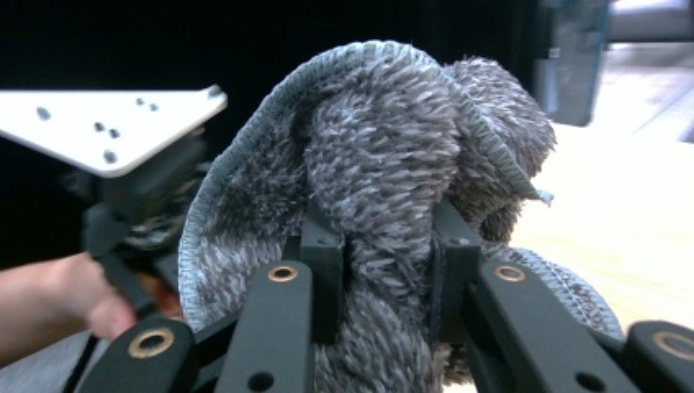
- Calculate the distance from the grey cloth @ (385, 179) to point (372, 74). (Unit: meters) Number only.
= 0.025
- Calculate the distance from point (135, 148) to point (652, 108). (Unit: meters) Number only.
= 2.541
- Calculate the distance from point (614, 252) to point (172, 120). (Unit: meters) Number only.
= 0.333
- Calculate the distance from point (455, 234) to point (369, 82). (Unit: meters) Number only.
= 0.040
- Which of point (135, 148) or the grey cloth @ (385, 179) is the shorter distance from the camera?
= grey cloth @ (385, 179)
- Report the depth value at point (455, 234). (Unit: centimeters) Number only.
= 7.6
